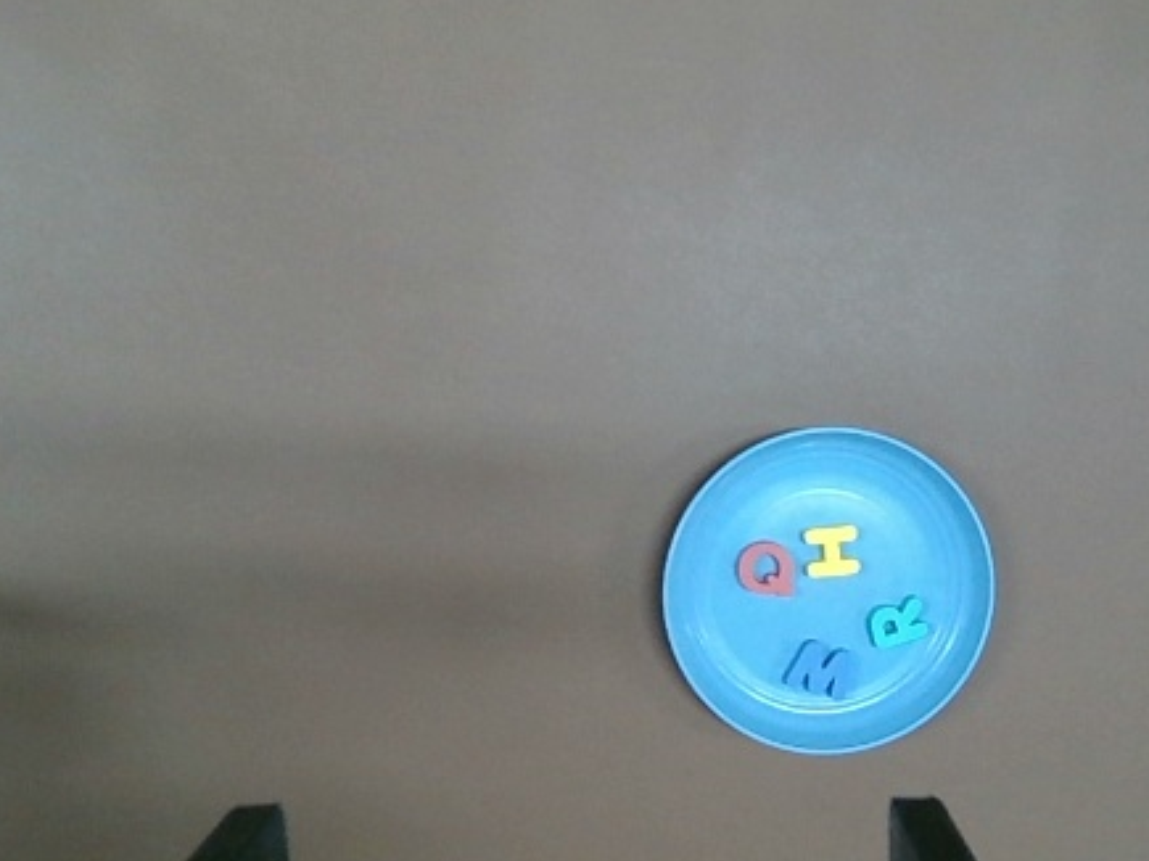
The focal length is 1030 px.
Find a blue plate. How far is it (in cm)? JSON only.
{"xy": [830, 558], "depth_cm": 61.6}
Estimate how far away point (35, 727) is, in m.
0.621
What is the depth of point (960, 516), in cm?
60.9
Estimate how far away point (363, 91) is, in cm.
59.2
